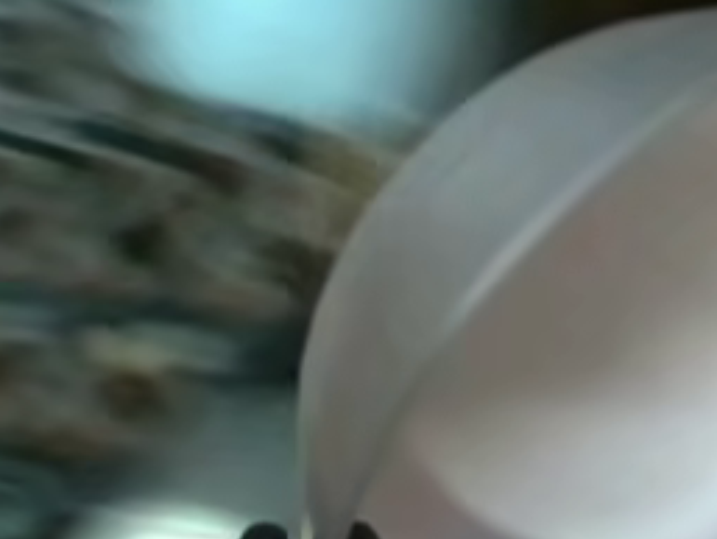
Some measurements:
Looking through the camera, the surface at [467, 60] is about 27.4 centimetres away.
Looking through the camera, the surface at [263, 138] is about 28.6 centimetres away.
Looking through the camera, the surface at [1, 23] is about 30.4 centimetres away.
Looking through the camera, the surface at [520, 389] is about 13.7 centimetres away.
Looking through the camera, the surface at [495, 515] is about 14.1 centimetres away.
